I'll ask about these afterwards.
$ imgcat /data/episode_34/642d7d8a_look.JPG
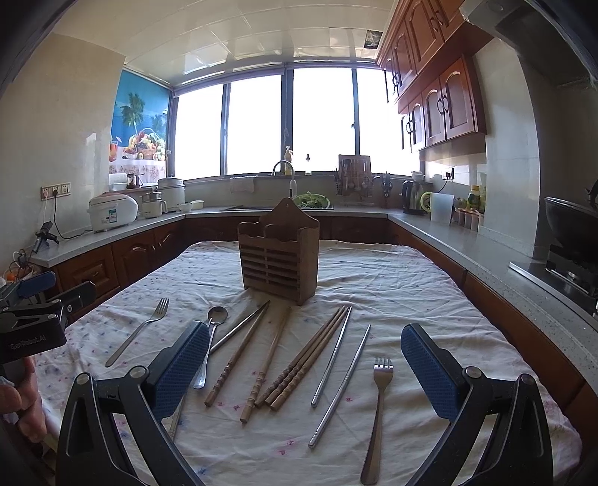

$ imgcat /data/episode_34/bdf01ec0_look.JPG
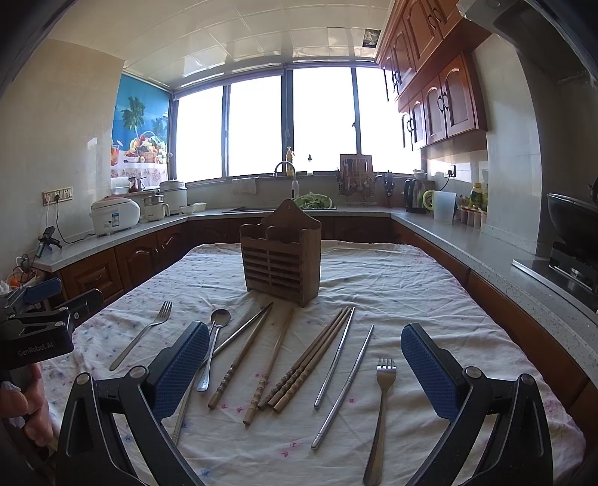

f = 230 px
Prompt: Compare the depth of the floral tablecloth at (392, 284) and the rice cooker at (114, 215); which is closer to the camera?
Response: floral tablecloth

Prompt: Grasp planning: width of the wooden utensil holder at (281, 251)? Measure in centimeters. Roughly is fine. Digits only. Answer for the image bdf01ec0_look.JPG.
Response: 16

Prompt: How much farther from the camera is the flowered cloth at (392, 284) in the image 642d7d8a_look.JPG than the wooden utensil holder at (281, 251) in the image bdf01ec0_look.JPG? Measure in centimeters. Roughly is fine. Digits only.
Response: 8

